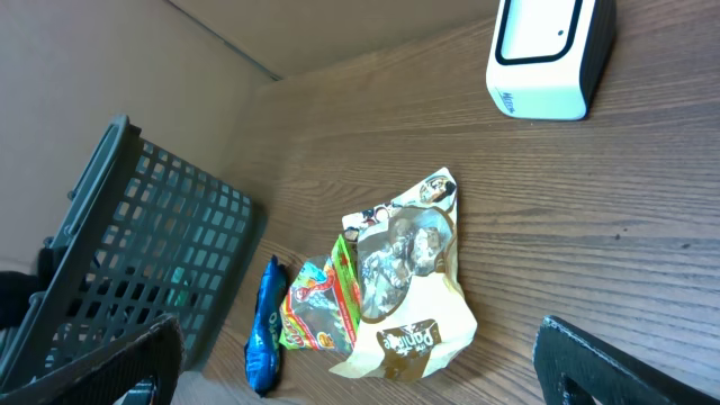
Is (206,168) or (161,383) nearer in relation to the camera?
(161,383)

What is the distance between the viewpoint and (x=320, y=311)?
0.421 m

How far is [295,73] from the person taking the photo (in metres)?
0.909

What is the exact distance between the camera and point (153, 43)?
2.919 ft

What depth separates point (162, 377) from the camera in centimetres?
8.7

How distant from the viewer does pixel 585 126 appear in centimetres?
33.7

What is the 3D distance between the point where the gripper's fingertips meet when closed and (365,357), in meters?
0.294

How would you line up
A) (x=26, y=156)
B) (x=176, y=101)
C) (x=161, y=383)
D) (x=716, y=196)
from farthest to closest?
(x=176, y=101) → (x=26, y=156) → (x=716, y=196) → (x=161, y=383)

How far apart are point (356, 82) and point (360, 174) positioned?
203 mm

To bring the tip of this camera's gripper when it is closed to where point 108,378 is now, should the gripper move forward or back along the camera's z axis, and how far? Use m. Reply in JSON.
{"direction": "back", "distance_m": 0.026}

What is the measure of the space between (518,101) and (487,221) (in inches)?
4.81

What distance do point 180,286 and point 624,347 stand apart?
589mm

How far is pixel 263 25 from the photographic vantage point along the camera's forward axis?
75.3cm

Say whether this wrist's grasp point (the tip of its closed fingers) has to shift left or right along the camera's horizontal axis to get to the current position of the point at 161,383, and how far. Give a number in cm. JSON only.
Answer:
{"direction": "left", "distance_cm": 4.6}

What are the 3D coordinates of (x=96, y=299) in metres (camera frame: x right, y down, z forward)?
(-0.369, 0.140, 0.512)

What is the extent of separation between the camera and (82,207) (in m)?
0.480

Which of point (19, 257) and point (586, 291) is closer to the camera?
point (586, 291)

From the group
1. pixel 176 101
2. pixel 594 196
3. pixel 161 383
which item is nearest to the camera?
pixel 161 383

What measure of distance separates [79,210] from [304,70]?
0.547 m

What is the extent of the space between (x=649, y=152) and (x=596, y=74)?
8.8 cm

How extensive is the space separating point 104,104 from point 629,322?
1.028 meters

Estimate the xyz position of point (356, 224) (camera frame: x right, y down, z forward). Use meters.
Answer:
(-0.001, 0.028, 0.433)

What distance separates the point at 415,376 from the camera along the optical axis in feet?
1.040

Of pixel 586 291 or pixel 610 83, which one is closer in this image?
pixel 586 291

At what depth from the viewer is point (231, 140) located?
101.2cm

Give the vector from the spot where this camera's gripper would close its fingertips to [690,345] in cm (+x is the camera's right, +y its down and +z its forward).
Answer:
(21.8, 6.0, 14.2)

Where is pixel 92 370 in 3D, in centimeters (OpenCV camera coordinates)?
(-4.8, 3.1, 6.5)
